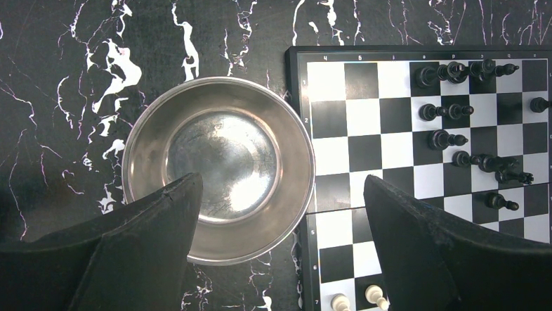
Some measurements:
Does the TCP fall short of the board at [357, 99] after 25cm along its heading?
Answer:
No
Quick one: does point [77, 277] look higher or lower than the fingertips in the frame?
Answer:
Lower
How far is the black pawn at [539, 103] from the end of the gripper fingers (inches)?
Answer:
Roughly 11.9in
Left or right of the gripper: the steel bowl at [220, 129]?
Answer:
Left
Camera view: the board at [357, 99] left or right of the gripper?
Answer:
Right
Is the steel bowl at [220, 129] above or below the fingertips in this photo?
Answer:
Above
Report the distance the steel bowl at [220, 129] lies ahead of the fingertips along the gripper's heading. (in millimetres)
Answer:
Roughly 91mm
